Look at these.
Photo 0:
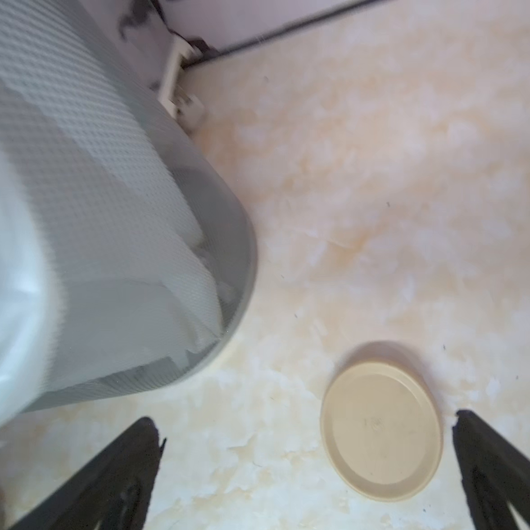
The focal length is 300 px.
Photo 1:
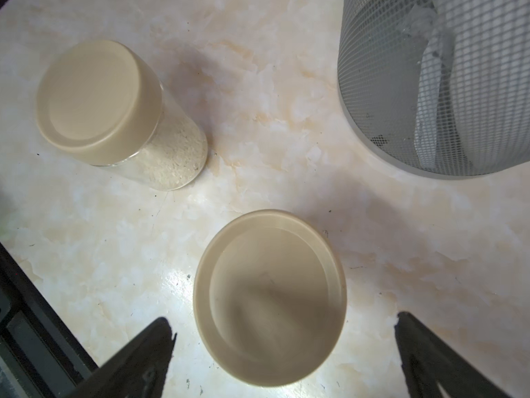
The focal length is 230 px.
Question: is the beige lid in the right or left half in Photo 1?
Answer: left

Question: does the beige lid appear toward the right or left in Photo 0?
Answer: right

